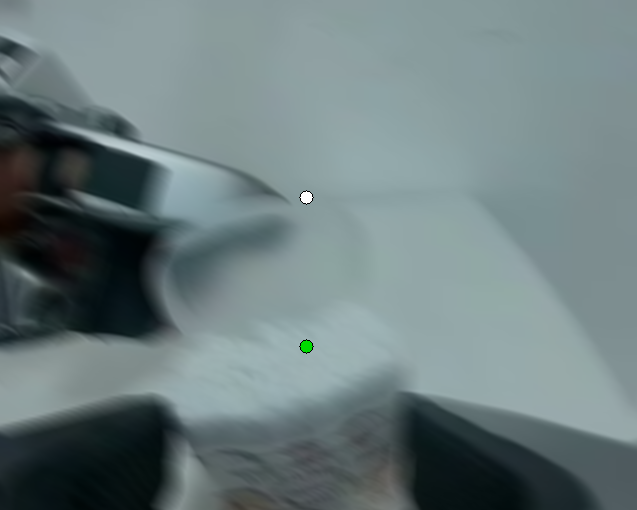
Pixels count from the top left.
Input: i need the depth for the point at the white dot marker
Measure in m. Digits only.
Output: 0.61
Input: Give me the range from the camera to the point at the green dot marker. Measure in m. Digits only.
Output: 0.07
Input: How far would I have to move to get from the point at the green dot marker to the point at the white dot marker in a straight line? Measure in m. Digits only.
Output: 0.56
